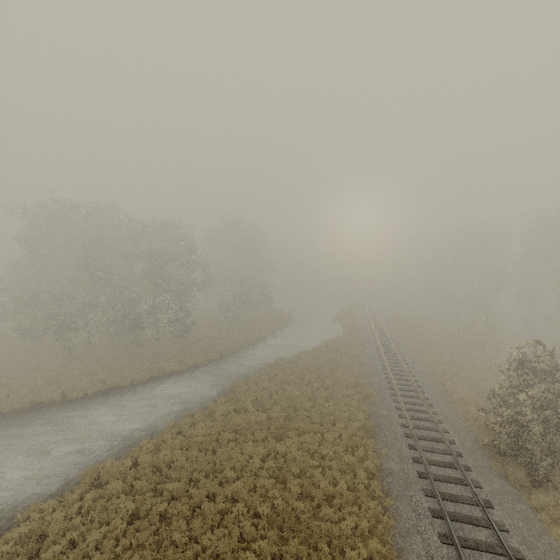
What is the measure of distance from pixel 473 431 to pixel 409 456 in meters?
5.75

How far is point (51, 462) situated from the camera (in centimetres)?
1444

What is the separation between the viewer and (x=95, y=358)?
27812 millimetres

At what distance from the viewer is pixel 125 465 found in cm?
1344

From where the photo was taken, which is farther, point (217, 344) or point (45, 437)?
point (217, 344)

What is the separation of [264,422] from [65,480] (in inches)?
392

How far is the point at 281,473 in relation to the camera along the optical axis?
1286 cm

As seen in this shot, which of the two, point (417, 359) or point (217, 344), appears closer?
point (417, 359)

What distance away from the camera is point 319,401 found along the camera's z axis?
64.0ft

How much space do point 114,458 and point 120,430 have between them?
12.4ft

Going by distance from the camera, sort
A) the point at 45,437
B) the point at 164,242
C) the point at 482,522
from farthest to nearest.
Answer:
the point at 164,242 > the point at 45,437 > the point at 482,522

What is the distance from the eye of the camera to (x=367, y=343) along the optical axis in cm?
3369

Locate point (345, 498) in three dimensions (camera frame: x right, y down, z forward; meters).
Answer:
(2.72, 9.11, 11.68)

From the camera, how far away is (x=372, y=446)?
15.2m

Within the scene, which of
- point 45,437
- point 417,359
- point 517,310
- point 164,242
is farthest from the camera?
point 517,310

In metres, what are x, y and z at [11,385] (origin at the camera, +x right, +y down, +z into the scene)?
(-20.61, 8.10, 21.52)

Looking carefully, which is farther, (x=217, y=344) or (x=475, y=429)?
(x=217, y=344)

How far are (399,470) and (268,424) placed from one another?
746cm
